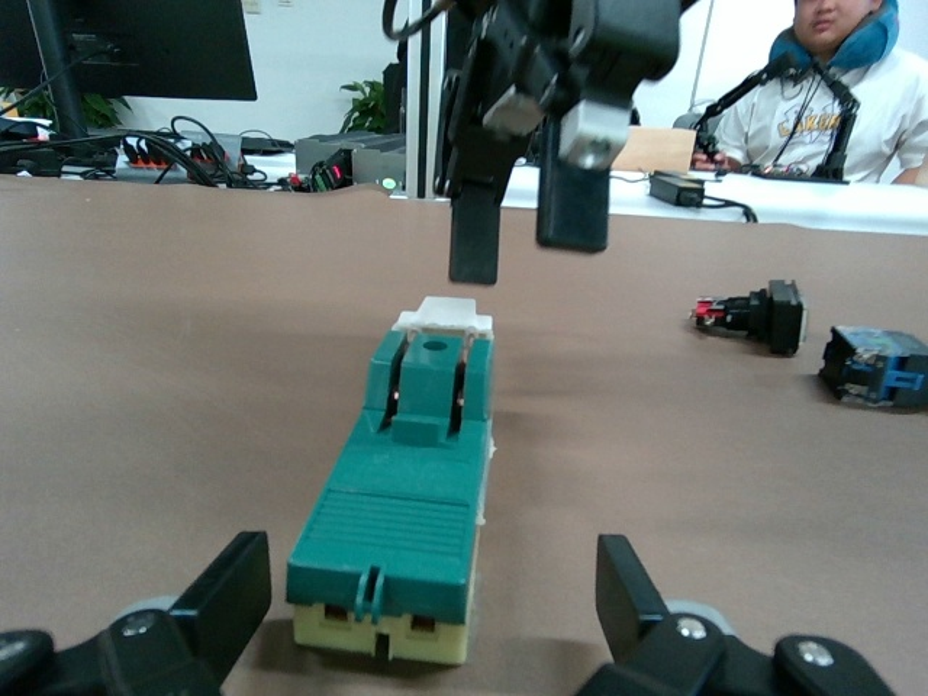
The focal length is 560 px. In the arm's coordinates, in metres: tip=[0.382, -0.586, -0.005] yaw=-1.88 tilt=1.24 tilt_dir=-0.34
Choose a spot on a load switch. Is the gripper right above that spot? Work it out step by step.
Load switch: at (398, 508)
Spot straight below the gripper: (433, 566)
Gap right in the picture ≈ -0.010 m
Gap up in the picture ≈ -0.006 m (as if seen from straight overhead; perspective puts the point's pixel above the landing spot)
Picture right, in the arm's axes = (cos(yaw), sin(yaw)) = (cos(-1.88), sin(-1.88)) = (-0.304, -0.953)
Picture up, in the arm's axes = (-sin(yaw), cos(yaw)) = (0.953, -0.304)
Move = gap right × picture right + gap up × picture up = -0.010 × (-0.304, -0.953) + (-0.006) × (0.953, -0.304) = (-0.003, 0.011) m
Target = tip + move = (0.382, -0.586) + (-0.003, 0.011) = (0.379, -0.575) m
Length of the move = √((-0.003)² + 0.011²) = 0.011 m
Lined up (within 0.02 m)? 0.011 < 0.02, so yes
